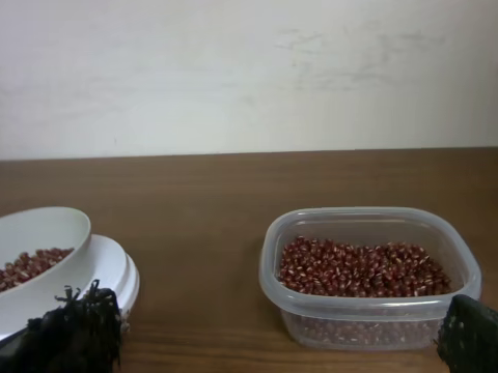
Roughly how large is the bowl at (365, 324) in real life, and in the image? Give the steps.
Real size: about 15.6 cm
Edge pixels: (259, 278), (480, 278)
Size in the image = 480 - 259 = 221 px
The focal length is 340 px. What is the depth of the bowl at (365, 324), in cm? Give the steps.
Depth = focal length * real size / size in the image = 340 * 15.6 / 221 = 24.0 cm
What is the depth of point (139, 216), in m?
0.461
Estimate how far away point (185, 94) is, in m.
0.590
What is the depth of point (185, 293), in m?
0.334
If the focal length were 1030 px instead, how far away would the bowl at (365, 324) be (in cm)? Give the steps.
Depth = focal length * real size / size in the image = 1030 * 15.6 / 221 = 72.7 cm
